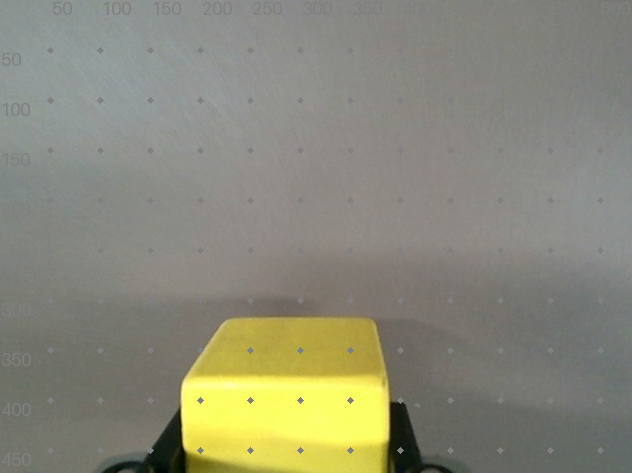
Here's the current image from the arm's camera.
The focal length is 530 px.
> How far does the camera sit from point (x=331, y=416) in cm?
approx. 12.5 cm
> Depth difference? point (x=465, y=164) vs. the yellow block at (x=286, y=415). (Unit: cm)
approx. 6.9 cm
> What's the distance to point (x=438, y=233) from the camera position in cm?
approx. 19.8 cm
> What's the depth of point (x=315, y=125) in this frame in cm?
approx. 19.6 cm
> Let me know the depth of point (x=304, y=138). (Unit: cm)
approx. 19.7 cm
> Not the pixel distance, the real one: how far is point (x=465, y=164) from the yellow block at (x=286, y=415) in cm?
approx. 11.6 cm
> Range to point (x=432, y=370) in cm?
approx. 20.3 cm
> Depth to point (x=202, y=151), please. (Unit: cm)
approx. 19.9 cm
